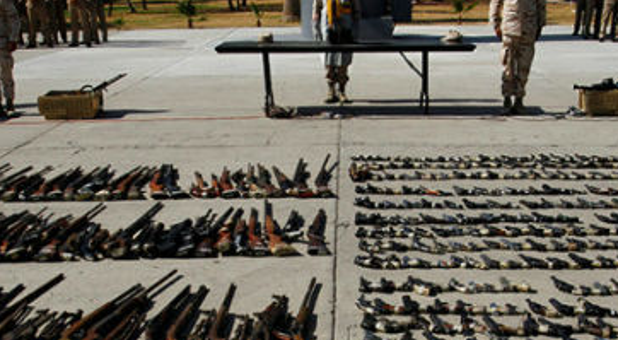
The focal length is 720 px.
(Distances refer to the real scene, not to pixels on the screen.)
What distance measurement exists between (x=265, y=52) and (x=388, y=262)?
19.2 feet

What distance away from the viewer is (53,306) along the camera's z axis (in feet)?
16.0

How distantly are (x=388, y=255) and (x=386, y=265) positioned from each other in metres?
0.26

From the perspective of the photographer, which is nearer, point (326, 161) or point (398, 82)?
point (326, 161)

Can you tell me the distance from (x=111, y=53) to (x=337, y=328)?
17582 millimetres

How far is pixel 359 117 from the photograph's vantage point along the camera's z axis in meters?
10.9

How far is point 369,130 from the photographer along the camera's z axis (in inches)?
391

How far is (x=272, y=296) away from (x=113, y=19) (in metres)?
31.5

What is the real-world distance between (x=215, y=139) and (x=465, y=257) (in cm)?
486

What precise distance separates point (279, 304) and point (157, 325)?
0.76 metres

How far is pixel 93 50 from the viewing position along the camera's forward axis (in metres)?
21.6

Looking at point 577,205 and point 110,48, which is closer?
point 577,205

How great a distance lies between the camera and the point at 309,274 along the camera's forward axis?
17.5ft

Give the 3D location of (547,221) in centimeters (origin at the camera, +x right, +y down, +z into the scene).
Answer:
(208, 45, 624)

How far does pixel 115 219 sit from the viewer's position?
663 centimetres

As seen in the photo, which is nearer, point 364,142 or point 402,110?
point 364,142

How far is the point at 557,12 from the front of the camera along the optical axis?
34.0m

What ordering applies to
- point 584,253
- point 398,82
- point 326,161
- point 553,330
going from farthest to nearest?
point 398,82 → point 326,161 → point 584,253 → point 553,330

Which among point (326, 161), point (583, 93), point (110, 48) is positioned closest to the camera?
point (326, 161)

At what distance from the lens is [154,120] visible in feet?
35.9

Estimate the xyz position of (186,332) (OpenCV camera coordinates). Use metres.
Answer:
(-0.75, 1.00, 4.46)

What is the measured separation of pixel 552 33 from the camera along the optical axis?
79.4 ft

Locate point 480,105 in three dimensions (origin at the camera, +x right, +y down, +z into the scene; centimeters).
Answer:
(277, -104, 1162)
